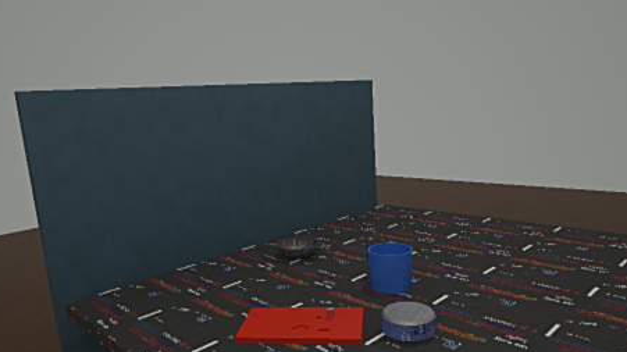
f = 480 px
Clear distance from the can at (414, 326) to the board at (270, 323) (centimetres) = 3.1
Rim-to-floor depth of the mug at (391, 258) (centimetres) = 7.7
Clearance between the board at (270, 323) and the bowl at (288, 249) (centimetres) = 27.4
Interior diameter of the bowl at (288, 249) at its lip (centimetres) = 10.2
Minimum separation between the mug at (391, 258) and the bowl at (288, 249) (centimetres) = 17.0
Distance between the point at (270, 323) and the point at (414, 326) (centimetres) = 24.3
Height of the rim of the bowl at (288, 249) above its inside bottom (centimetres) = 3.3
